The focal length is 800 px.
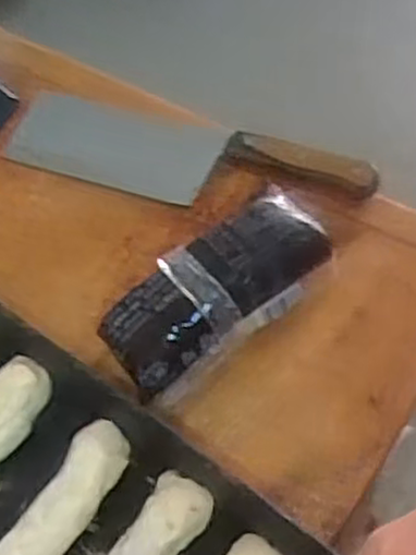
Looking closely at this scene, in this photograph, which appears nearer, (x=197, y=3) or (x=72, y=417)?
(x=72, y=417)

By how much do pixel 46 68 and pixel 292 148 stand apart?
0.232m

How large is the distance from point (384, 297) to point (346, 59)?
238 millimetres

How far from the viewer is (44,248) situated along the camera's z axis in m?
0.626

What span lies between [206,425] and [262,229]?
0.452 ft

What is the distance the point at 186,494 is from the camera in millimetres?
473

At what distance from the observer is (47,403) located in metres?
0.536

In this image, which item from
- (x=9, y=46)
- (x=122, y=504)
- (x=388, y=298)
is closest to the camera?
(x=122, y=504)

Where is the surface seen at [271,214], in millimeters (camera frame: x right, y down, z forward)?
(44, -43, 553)

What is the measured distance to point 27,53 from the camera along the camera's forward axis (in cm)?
70.1

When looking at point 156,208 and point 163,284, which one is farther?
point 156,208

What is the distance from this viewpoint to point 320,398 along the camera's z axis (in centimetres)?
53.8

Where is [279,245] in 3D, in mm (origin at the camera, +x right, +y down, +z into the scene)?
(48, -21, 537)

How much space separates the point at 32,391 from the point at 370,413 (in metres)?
0.223

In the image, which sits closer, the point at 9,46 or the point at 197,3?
the point at 9,46

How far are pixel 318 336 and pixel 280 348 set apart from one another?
1.11 inches

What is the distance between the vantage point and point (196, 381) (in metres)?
0.549

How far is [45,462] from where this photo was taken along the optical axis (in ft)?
1.746

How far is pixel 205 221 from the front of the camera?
616 millimetres

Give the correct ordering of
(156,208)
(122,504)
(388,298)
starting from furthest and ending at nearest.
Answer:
(156,208)
(388,298)
(122,504)

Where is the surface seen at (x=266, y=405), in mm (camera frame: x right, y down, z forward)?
(40, 87, 538)

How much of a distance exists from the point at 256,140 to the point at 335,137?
0.097 meters

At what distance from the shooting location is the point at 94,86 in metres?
0.685
